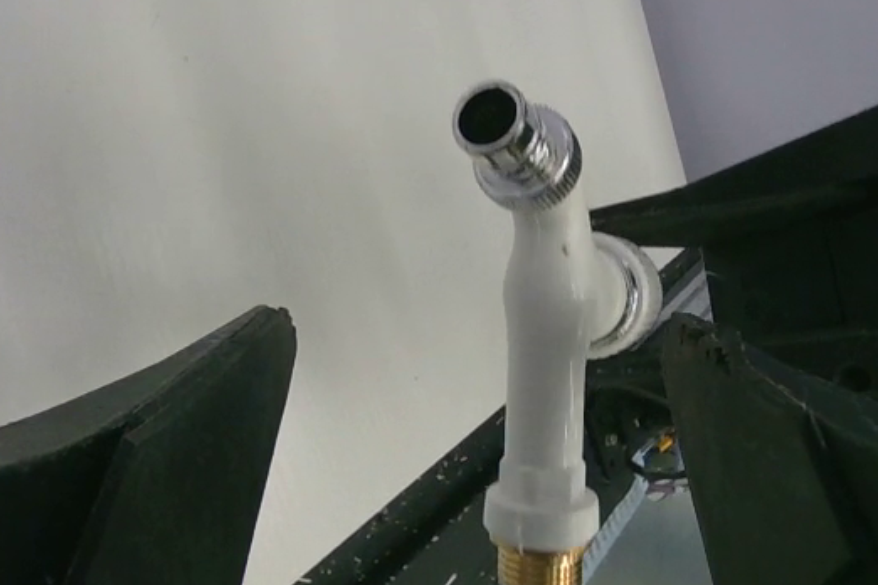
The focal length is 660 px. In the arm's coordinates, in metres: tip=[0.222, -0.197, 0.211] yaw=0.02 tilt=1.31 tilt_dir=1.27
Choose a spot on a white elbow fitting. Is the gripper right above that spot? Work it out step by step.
White elbow fitting: pixel (581, 288)
Spot straight below the gripper: (116, 369)
Error right in the image ≈ 0.012 m
Error up in the image ≈ 0.007 m
Image right, in the arm's axes = (cos(yaw), sin(yaw)) = (cos(0.02), sin(0.02)) = (1.000, 0.020)
Image up, in the arm's axes = (-sin(yaw), cos(yaw)) = (-0.020, 1.000)
Move = error right × image right + error up × image up = 0.012 × (1.000, 0.020) + 0.007 × (-0.020, 1.000) = (0.012, 0.007) m
Goal = tip + move = (0.222, -0.197) + (0.012, 0.007) = (0.234, -0.190) m
Length of the move = √(0.012² + 0.007²) = 0.014 m
Lined up (within 0.02 m)? 0.014 < 0.02, so yes
